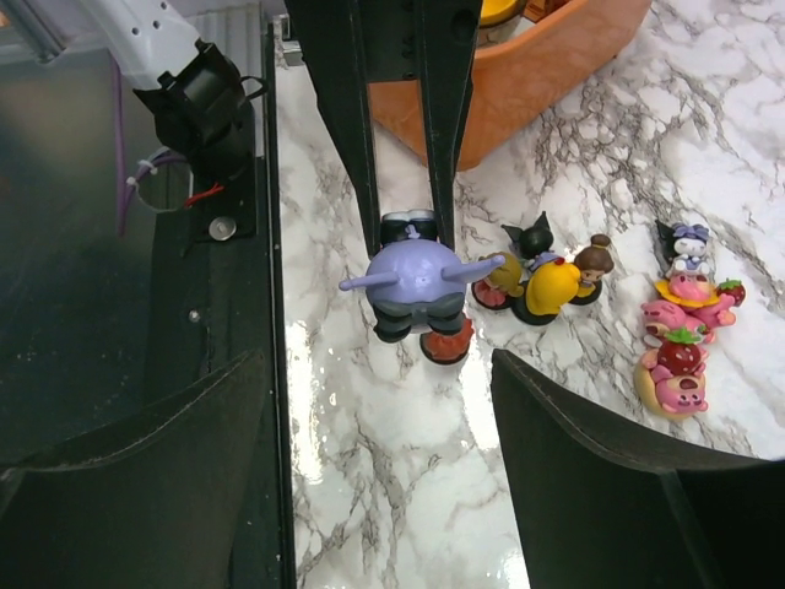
How far left/right must the TCP travel to sit in line with the brown-haired figurine @ 595,263? No need to be exact. 182 millimeters right
How far does the hand need to go straight ahead to be even with the brown-haired figurine @ 595,263? No need to be exact. 211 millimeters
